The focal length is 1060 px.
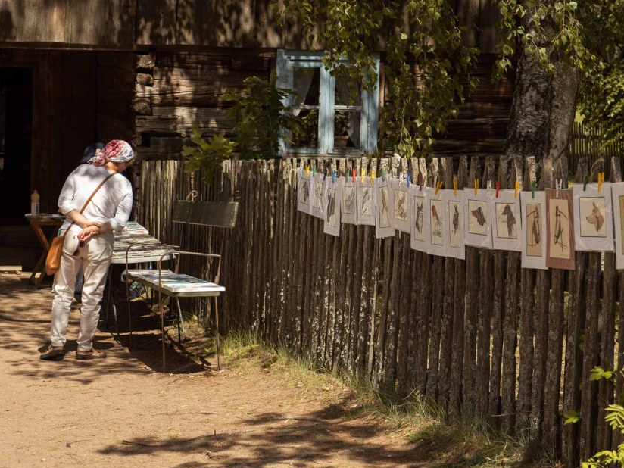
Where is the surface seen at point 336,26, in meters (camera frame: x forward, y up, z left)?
(9.28, 1.82, -0.22)

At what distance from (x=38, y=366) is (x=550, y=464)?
16.0ft

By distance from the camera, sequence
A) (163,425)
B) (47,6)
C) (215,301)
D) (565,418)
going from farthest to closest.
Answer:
(47,6) → (215,301) → (163,425) → (565,418)

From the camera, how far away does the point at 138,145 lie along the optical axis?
42.6ft

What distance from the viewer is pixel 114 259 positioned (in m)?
9.98

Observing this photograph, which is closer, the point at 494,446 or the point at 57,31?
the point at 494,446

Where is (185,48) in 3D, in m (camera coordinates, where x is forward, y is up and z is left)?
(12.88, 2.24, 1.53)

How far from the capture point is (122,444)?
6.46 metres

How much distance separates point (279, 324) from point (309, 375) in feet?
2.92

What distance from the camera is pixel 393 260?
7133mm

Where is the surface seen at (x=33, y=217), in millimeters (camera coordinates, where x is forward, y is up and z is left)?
(12393, 188, 3221)

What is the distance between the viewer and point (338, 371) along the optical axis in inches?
310

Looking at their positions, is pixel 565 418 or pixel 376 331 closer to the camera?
pixel 565 418

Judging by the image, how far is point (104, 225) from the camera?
8.65 meters

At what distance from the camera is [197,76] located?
43.4 feet

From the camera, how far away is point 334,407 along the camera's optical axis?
7248 millimetres

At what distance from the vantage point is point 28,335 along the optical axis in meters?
10.2

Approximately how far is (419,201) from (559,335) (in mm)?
1633

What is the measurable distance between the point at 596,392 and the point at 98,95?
11.7 m

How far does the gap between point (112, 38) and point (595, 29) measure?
5.48 metres

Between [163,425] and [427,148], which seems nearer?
[163,425]

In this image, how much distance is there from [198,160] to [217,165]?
0.19 meters

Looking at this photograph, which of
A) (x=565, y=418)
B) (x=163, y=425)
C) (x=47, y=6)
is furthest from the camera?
(x=47, y=6)
